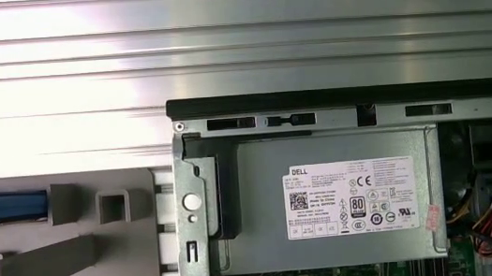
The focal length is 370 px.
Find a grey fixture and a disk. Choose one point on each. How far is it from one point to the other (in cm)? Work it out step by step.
Grey fixture: at (67, 255), depth ~ 31.6 cm
Disk: at (7, 207), depth ~ 28.0 cm
Offset in the image plane ~ 5.3 cm
Depth offset = 31.6 - 28.0 = 3.6 cm
Distance = sqrt(offset in the image plane**2 + depth offset**2) = sqrt(5.3**2 + 3.6**2) = 6.4 cm
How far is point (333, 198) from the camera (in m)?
0.216
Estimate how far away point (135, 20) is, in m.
0.379
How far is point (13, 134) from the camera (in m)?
0.373
